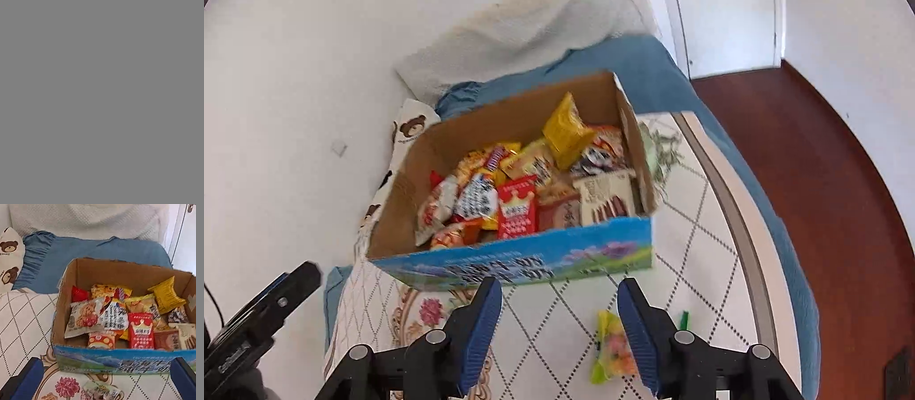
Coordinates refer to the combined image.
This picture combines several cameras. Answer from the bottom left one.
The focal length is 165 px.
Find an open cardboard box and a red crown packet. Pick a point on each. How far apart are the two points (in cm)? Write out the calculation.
Open cardboard box: at (132, 364), depth: about 27.1 cm
Red crown packet: at (141, 334), depth: about 35.6 cm
Gap across the image: about 5.1 cm
Depth gap = 35.6 - 27.1 = 8.5 cm
Straight-line distance = sqrt(gap across the image^2 + depth gap^2) = sqrt(5.1^2 + 8.5^2) = 9.9 cm
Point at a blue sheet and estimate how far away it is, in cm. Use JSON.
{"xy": [105, 249], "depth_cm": 134.4}
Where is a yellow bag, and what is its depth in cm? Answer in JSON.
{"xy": [167, 295], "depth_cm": 39.7}
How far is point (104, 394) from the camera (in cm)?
28.5
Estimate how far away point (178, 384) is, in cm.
9.1
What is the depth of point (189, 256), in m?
1.768
